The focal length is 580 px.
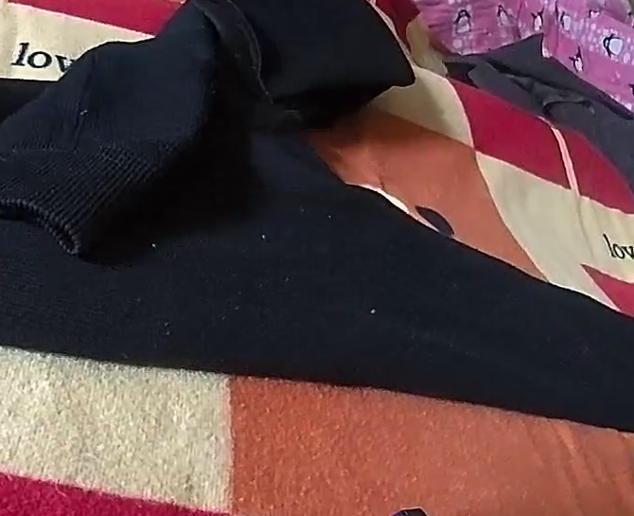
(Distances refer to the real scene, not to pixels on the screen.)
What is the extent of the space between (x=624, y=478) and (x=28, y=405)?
236 millimetres

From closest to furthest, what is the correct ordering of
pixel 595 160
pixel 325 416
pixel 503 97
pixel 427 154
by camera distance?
pixel 325 416
pixel 427 154
pixel 595 160
pixel 503 97

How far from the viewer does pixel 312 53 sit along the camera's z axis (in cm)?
35.8

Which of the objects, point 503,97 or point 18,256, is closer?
point 18,256

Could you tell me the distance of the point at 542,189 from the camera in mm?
504

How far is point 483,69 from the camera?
975 mm

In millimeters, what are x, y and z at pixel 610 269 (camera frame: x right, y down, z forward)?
(269, -1, 479)

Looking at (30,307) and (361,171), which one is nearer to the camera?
(30,307)

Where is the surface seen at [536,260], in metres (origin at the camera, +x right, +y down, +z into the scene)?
(0.158, -0.003, 0.395)

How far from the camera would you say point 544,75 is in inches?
38.33

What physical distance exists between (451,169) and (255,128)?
0.203 m

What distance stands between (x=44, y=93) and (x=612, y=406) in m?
0.290

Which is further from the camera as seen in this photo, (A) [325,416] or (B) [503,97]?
(B) [503,97]

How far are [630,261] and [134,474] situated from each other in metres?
0.520

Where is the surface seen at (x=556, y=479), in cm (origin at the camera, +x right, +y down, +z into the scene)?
(9.5, 7.6, 19.6)

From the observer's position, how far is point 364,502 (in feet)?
0.492

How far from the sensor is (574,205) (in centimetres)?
51.9

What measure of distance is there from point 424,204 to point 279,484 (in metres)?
0.266

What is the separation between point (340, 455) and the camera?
0.527 feet

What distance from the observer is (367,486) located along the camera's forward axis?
0.155m

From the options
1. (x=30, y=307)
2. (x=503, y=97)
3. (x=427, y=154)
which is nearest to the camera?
(x=30, y=307)

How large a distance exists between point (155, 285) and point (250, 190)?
83 mm

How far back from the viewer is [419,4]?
43.78 inches
